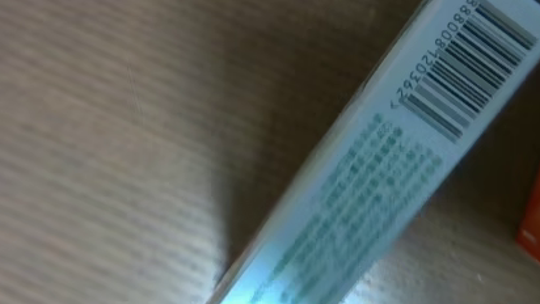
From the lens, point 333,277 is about 3.6 in away.
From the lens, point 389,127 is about 3.4 in away.
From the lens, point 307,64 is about 5.4 in away.
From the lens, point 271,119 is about 5.6 in away.
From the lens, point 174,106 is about 5.8 in away.
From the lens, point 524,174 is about 5.1 in away.
